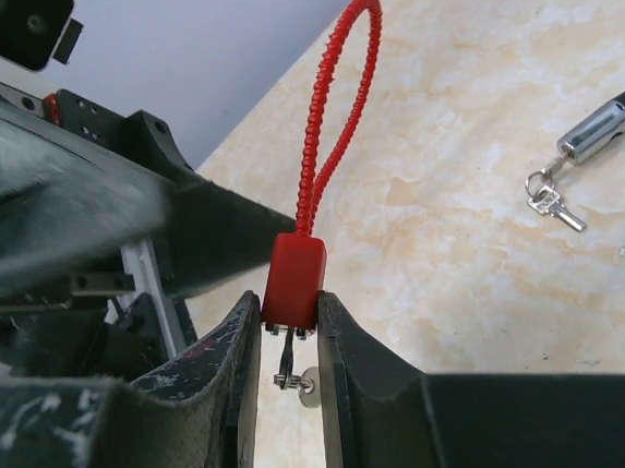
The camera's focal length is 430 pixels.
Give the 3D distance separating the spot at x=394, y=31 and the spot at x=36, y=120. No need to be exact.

18 inches.

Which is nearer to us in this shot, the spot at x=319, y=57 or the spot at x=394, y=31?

The spot at x=394, y=31.

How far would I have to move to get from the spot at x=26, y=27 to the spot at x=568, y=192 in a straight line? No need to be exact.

13 inches.

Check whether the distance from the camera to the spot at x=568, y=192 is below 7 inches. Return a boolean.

False

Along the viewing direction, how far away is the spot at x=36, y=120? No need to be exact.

4 inches.

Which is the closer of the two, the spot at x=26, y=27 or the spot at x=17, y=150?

The spot at x=17, y=150.

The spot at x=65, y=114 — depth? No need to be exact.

7 inches.

